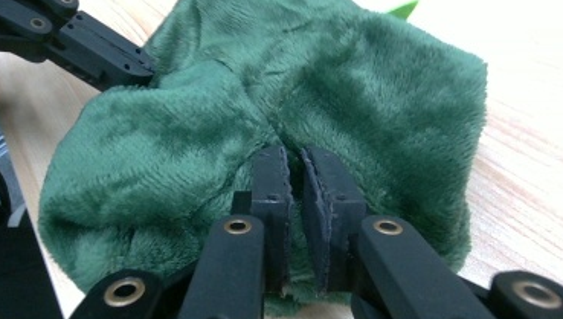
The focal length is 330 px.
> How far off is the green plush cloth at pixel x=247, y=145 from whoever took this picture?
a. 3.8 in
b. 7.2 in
a
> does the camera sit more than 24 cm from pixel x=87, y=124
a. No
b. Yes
a
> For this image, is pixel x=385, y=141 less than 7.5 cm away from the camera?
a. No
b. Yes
a
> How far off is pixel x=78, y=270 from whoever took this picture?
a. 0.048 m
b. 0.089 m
b
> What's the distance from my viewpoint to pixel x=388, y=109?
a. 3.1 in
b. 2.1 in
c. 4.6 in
c
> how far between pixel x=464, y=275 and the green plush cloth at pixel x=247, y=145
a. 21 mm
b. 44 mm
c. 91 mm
c
